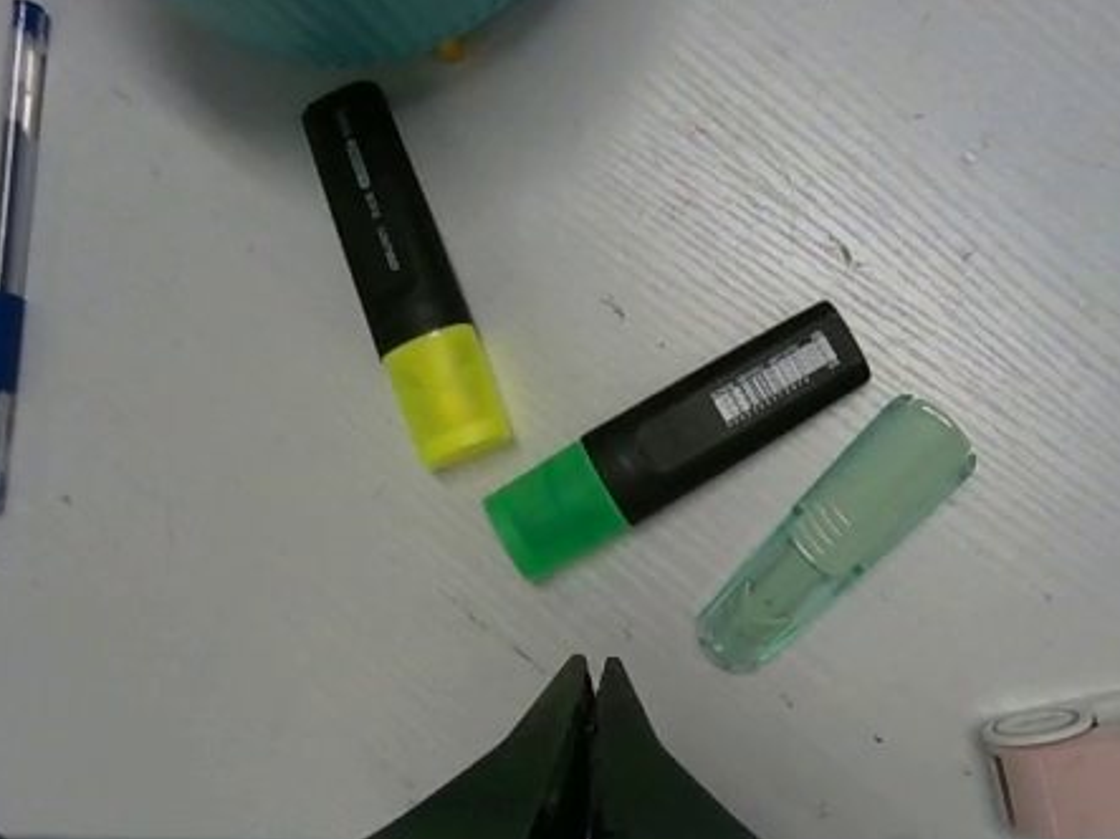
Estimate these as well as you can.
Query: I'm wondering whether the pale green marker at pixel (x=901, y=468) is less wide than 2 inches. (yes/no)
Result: yes
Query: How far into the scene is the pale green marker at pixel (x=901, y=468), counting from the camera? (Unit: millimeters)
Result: about 245 millimeters
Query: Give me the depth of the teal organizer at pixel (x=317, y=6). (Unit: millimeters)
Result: about 222 millimeters
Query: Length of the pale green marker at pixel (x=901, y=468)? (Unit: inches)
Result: about 3.4 inches
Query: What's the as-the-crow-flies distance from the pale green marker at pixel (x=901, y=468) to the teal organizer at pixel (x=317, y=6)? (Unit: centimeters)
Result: about 17.3 centimeters
